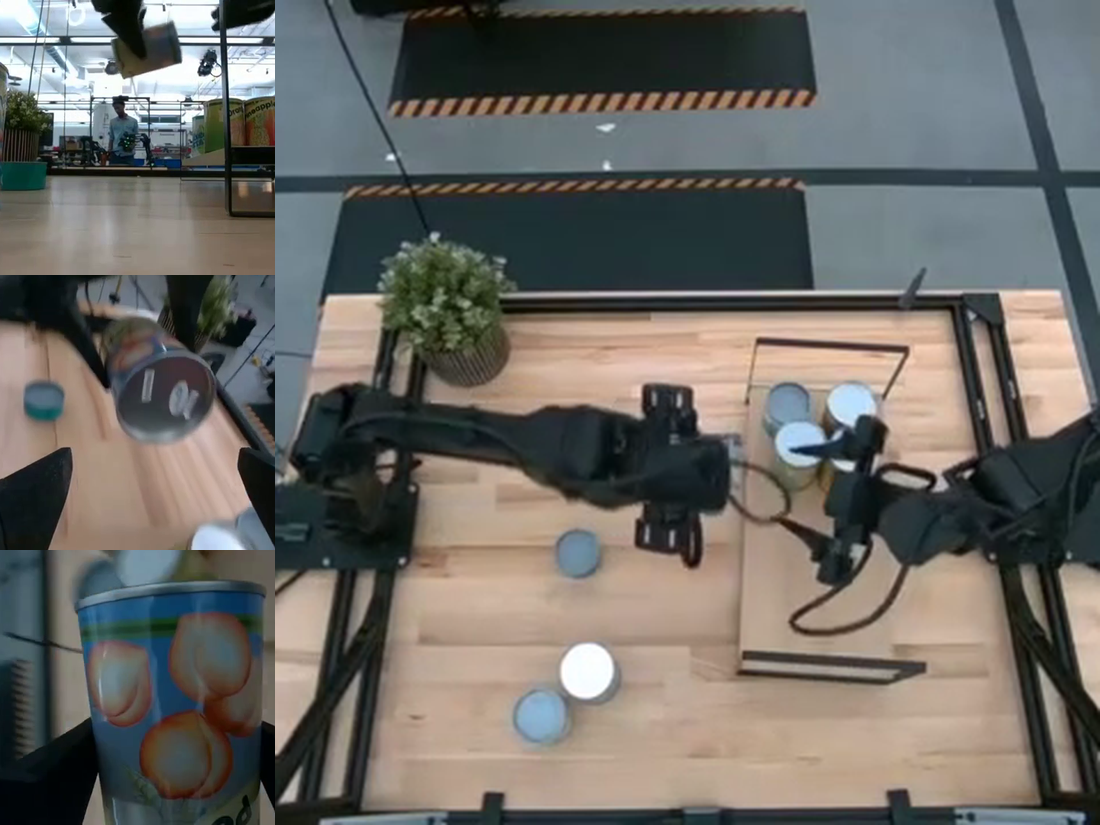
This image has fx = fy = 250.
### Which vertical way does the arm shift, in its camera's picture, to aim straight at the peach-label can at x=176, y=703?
Aiming the end effector at the peach-label can at x=176, y=703 requires, in the camera image, a move up.

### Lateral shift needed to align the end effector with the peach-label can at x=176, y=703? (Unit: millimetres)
Laterally, the peach-label can at x=176, y=703 lies away from the gripper tips by 5 millimeters to the left.

